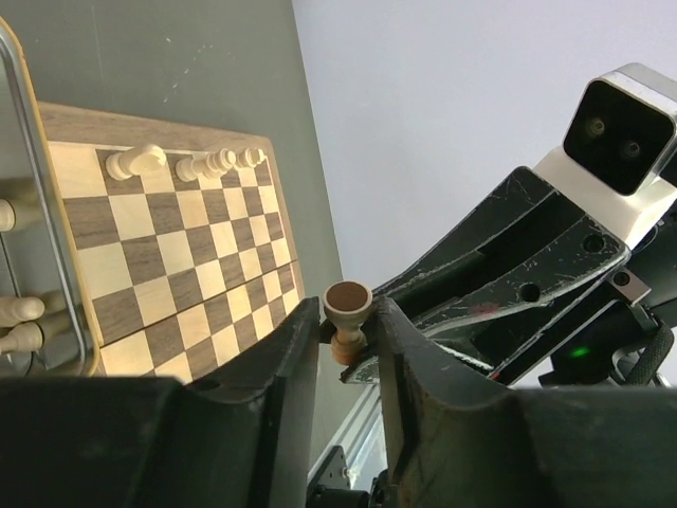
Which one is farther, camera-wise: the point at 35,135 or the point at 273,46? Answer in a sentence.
The point at 273,46 is further away.
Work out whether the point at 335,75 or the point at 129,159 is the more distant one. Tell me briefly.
The point at 335,75, I'd say.
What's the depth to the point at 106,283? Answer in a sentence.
The point at 106,283 sits about 250 mm away.
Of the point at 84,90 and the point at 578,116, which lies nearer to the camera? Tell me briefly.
The point at 578,116, by the look of it.
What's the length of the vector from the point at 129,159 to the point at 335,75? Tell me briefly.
About 526 mm apart.
